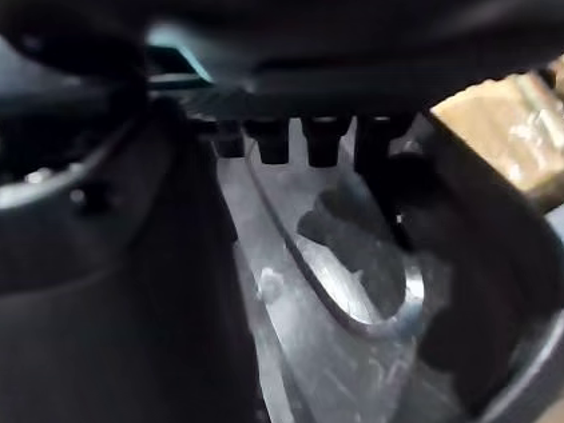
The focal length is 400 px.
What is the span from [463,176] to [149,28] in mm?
73

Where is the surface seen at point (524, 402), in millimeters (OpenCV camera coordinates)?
(44, 35, 78)

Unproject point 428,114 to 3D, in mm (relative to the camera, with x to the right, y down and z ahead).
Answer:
(35, -24, 100)

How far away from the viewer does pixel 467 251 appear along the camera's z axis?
9.2 cm

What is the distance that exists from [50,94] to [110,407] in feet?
0.145

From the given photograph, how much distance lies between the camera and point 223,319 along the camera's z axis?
6.8 cm

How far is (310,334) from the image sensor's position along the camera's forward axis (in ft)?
0.401

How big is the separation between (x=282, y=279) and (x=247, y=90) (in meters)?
0.089

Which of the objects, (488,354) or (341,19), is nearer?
(341,19)

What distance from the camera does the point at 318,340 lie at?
0.119 metres

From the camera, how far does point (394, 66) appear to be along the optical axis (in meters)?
0.061

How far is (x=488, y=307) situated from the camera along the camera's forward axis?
0.290ft

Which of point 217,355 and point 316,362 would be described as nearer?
point 217,355

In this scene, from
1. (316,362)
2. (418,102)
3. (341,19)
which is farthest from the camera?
(316,362)

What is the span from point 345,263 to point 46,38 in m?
0.097

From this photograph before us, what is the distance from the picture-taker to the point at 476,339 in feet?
0.293

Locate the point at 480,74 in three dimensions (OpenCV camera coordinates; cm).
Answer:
(3.1, -2.1, 6.5)

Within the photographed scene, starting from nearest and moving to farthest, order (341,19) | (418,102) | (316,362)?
(341,19), (418,102), (316,362)

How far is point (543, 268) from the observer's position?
3.23 inches

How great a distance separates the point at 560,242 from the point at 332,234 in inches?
2.44

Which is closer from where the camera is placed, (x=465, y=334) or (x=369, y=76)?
(x=369, y=76)

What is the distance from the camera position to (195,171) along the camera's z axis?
0.208 feet

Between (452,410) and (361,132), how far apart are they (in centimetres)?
6.7
